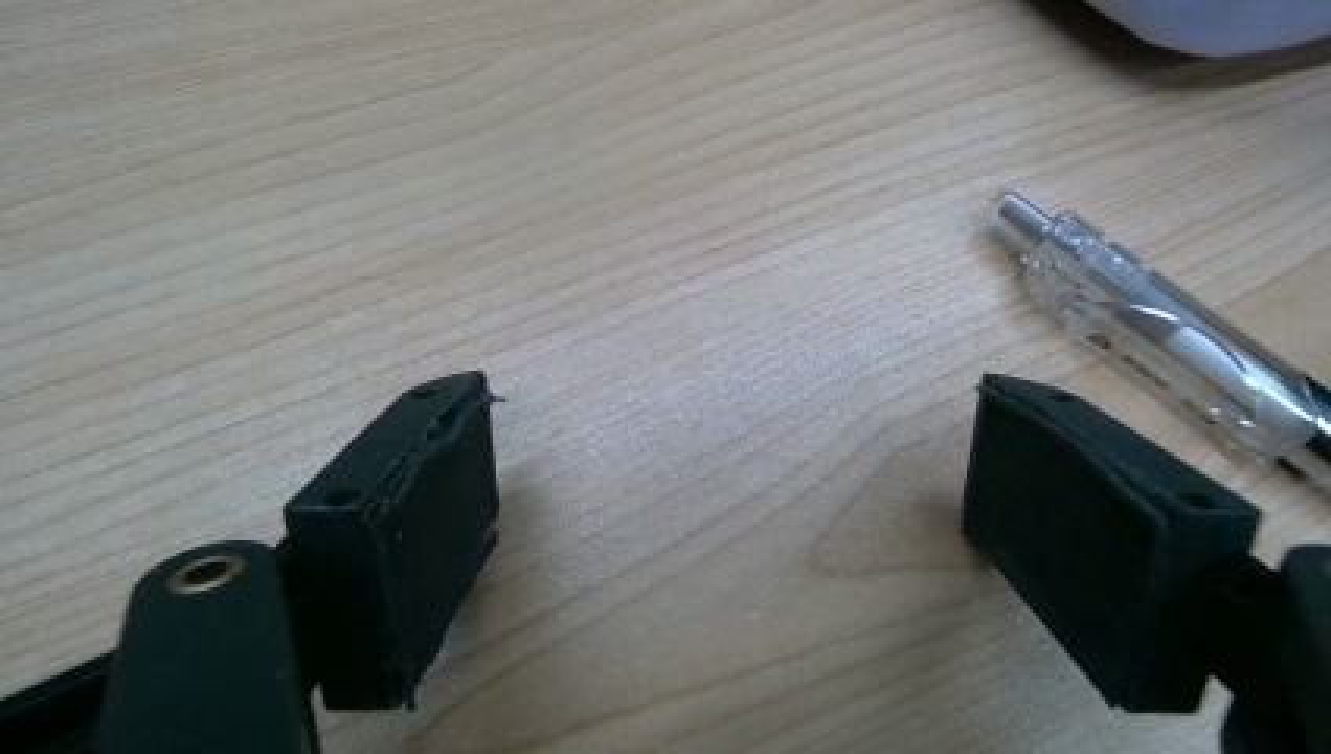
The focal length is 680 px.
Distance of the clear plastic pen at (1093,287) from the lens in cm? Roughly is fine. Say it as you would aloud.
twelve centimetres
